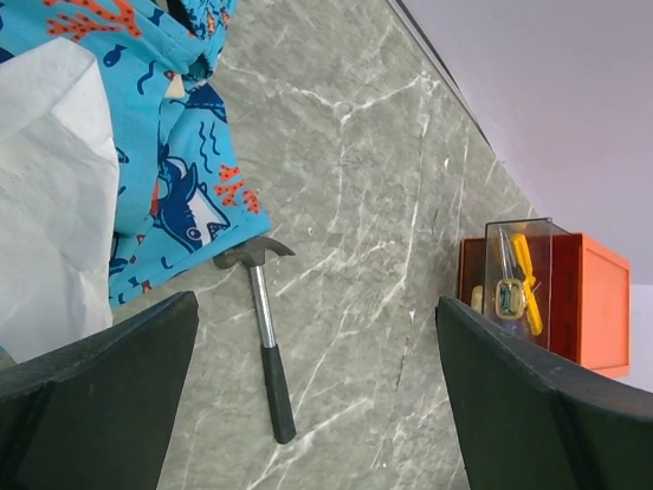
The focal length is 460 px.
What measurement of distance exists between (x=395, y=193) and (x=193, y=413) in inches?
11.81

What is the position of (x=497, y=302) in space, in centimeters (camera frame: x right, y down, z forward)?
(16.6, 5.6, 44.6)

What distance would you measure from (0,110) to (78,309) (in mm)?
89

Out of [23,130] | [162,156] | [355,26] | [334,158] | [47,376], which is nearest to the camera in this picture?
[47,376]

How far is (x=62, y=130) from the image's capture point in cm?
19.3

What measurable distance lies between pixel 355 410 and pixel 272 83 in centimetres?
30.6

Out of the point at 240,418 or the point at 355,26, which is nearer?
the point at 240,418

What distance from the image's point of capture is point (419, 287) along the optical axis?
20.72 inches

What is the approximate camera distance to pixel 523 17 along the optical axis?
1.660 feet

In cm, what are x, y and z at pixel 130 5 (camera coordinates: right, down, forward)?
(-9.4, -11.5, 22.4)

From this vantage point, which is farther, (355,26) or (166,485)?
(355,26)

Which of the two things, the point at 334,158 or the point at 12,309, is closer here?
the point at 12,309

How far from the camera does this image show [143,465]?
110 millimetres

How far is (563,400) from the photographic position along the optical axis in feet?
0.229

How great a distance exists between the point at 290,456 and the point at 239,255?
176mm

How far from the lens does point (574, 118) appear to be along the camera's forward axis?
61.3cm

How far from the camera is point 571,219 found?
0.815 metres

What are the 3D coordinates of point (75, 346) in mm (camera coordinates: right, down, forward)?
(-54, 22, 99)

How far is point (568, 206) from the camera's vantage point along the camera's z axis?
784 mm

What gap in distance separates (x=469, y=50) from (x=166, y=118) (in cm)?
43.2

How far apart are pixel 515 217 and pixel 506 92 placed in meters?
0.208

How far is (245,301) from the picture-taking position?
0.355 meters

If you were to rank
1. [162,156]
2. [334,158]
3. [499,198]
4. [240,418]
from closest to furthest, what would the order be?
[162,156] → [240,418] → [334,158] → [499,198]
